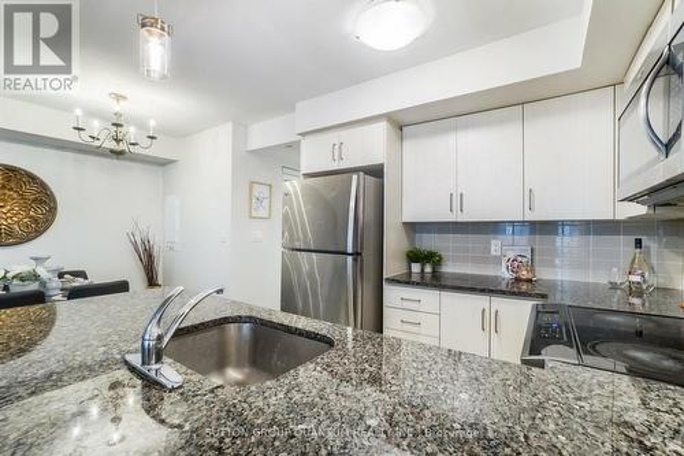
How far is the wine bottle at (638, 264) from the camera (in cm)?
183.8
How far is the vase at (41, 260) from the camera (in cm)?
277.3
